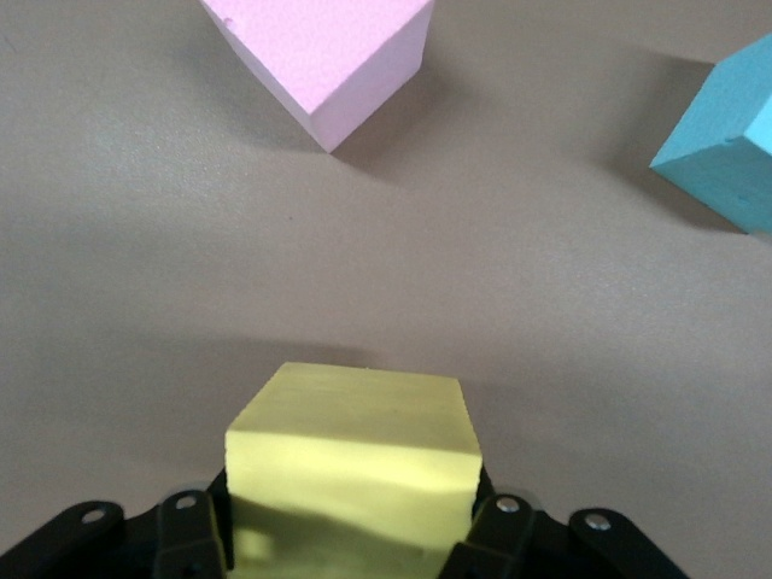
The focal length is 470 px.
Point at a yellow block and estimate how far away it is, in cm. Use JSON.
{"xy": [352, 463], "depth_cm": 11.2}
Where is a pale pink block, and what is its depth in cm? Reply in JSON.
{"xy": [331, 57], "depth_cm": 15.6}
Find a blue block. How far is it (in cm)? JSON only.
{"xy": [717, 153], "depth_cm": 18.4}
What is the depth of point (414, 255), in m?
0.224
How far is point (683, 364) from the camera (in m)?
0.230
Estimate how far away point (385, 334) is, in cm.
22.6
